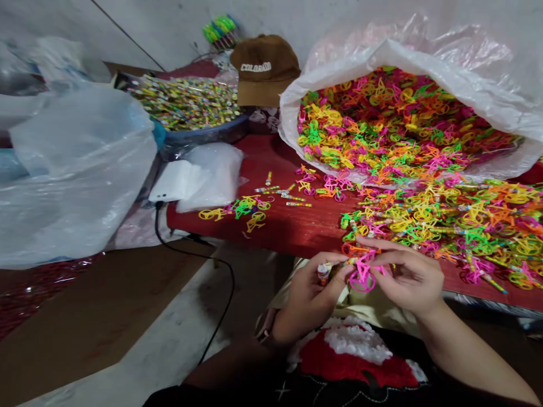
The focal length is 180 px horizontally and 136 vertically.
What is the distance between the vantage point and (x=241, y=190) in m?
0.514

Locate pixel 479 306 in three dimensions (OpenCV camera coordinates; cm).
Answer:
(93.4, 64.3, 55.8)

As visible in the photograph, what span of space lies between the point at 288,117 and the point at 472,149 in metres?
0.506

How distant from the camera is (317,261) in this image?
0.734 feet

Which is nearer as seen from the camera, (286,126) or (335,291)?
(335,291)

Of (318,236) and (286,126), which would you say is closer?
(318,236)

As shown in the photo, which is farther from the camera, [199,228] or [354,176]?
[199,228]

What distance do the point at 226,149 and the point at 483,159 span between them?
0.719 m

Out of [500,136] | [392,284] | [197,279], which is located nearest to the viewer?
[392,284]

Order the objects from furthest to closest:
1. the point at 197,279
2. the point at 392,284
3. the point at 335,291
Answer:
1. the point at 197,279
2. the point at 335,291
3. the point at 392,284

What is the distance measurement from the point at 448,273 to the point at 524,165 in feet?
1.184

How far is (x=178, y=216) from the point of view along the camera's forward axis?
0.509 meters

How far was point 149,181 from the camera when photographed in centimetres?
53.3

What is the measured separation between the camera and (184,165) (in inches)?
22.50

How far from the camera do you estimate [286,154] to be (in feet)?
1.930

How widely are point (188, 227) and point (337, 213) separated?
35.0cm

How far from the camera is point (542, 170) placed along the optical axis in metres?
0.238

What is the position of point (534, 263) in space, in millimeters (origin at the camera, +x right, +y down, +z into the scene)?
(523, 168, 208)

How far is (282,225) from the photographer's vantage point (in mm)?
429

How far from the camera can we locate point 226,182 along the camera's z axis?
0.507 meters

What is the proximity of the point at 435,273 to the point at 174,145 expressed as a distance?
0.722m

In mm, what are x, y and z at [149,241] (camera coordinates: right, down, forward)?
(-255, 114, 513)

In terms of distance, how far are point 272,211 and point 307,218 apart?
8.9cm
